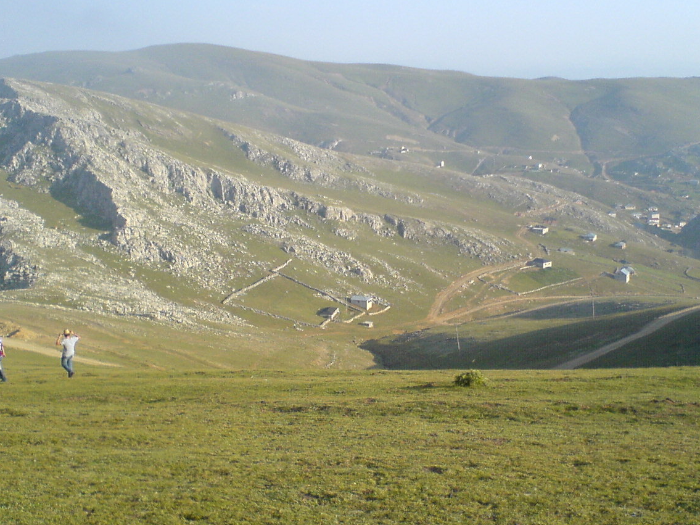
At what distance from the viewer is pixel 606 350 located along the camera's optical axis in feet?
186

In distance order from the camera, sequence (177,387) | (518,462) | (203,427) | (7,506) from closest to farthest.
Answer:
1. (7,506)
2. (518,462)
3. (203,427)
4. (177,387)

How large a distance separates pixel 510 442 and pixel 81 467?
13657 mm

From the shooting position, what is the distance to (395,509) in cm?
1443

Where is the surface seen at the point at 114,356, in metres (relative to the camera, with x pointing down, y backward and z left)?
(10.16, -64.71, 25.25)

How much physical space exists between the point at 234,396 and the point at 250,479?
42.5ft

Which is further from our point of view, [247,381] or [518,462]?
[247,381]

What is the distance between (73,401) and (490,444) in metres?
18.8

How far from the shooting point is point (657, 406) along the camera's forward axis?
25032 millimetres

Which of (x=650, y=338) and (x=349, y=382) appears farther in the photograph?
(x=650, y=338)

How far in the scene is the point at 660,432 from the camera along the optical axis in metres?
21.6

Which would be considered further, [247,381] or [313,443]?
[247,381]

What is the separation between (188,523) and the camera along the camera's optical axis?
1358 centimetres

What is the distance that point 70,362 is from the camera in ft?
110

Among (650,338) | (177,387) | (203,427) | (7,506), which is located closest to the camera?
(7,506)

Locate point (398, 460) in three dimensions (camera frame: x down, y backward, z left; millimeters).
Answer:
(6116, -18058, -1500)

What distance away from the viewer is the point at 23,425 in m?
22.1

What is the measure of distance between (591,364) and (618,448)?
119ft

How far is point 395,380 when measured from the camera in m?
34.9

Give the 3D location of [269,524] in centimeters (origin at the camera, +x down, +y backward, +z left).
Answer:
(604, -1361, 184)

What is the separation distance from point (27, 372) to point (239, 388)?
52.5 ft

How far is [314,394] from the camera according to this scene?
29.5 metres

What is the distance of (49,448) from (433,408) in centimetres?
1479
